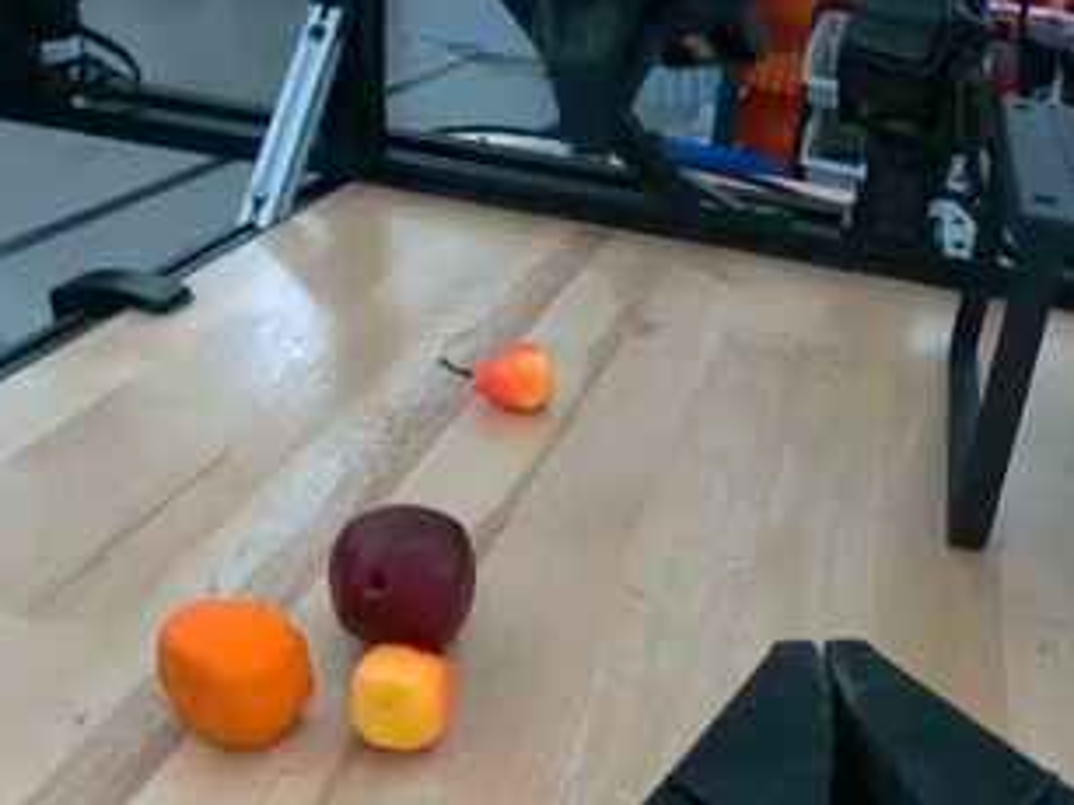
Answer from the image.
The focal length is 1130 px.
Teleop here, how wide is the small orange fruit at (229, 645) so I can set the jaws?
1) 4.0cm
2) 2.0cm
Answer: 1
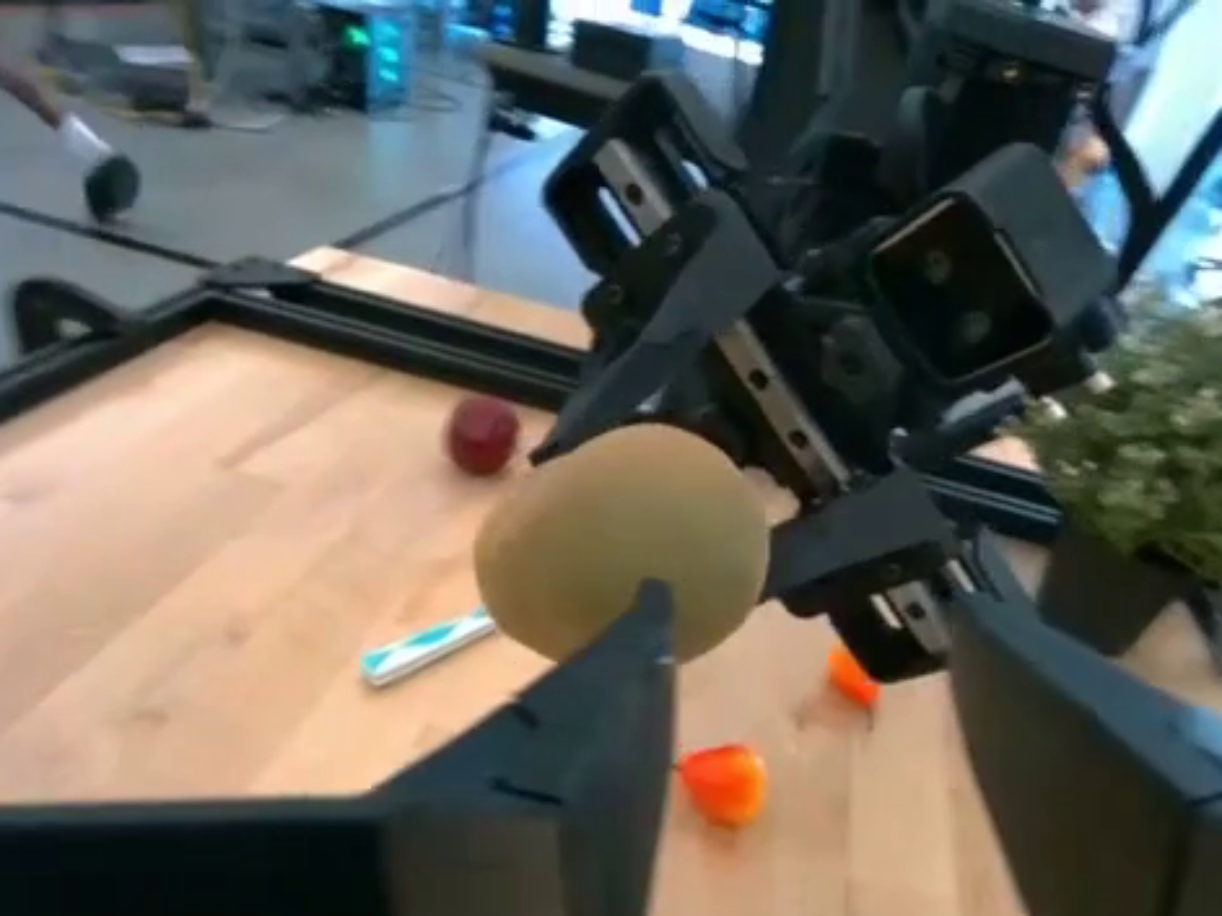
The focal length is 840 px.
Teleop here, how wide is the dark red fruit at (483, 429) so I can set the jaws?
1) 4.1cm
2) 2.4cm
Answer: 1
